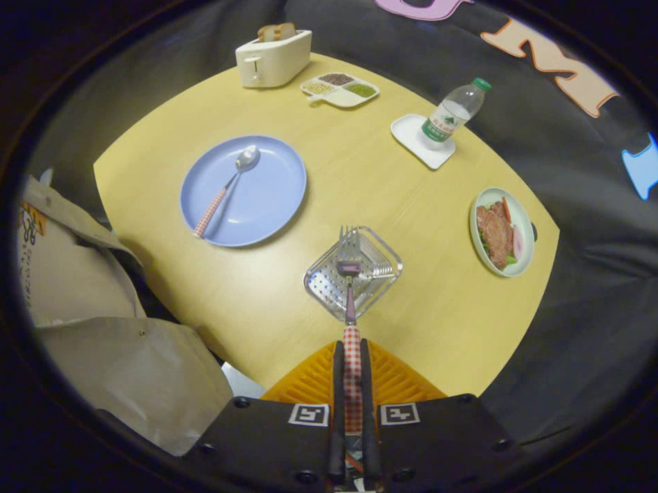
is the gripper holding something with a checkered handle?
Yes, a red and white one.
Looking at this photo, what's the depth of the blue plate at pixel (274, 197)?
In camera coordinates, the blue plate at pixel (274, 197) has a depth of 34.2 centimeters.
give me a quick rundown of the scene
A gripper is holding a fork with a checkered handle over a metal basket on a pale yellow table. Around it are a plate with cutlery on it, a toaster with bread, a sectioned dish, a bottle on a small tray and a bowl of food. Dark fabric hangs behind the table, with colorful letter shapes on it.
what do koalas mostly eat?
Eucalyptus leaves.
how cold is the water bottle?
Can't tell from a photo.
